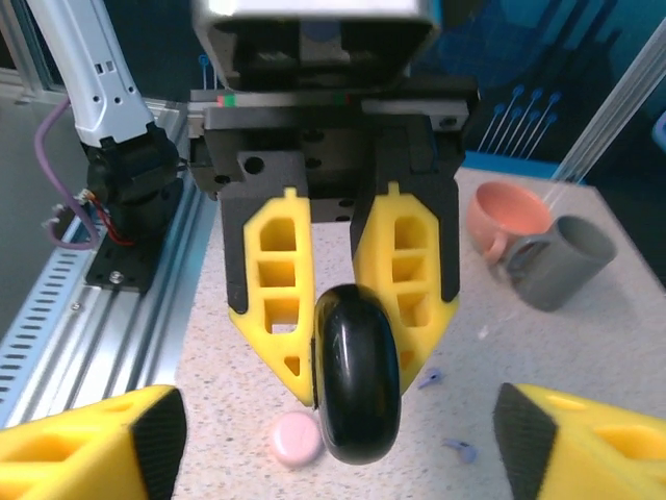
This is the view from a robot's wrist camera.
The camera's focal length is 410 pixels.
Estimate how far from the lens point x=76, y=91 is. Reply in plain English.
Estimated at 37cm.
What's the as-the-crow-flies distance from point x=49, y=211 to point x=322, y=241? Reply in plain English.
approx 36cm
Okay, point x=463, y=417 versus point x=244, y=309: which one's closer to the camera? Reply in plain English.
It's point x=244, y=309.
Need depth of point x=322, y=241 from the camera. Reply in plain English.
Around 58cm.
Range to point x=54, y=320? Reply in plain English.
I'd estimate 43cm.
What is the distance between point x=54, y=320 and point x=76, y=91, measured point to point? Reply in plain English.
It's about 24cm.
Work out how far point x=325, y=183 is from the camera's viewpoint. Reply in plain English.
Depth: 15cm.
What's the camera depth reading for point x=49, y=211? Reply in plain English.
About 52cm.
